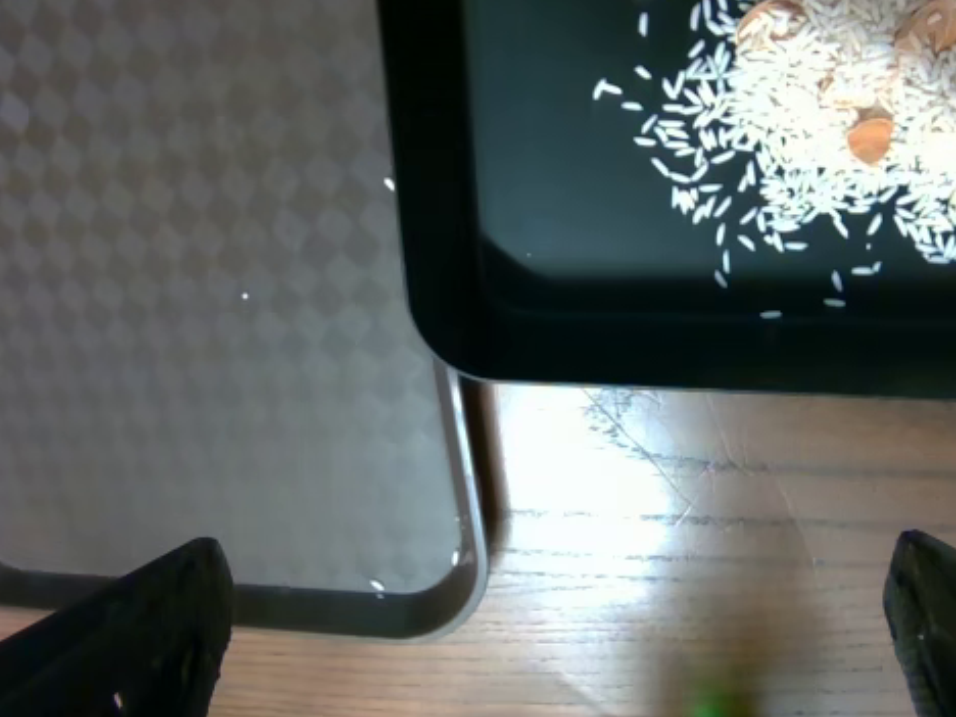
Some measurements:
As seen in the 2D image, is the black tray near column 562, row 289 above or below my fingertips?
The black tray near column 562, row 289 appears above the fingertips in the 2D image.
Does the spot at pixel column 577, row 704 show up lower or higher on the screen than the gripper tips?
The spot at pixel column 577, row 704 is lower in the image.
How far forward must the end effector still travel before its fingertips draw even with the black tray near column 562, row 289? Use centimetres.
About 14.2 centimetres, forward only.
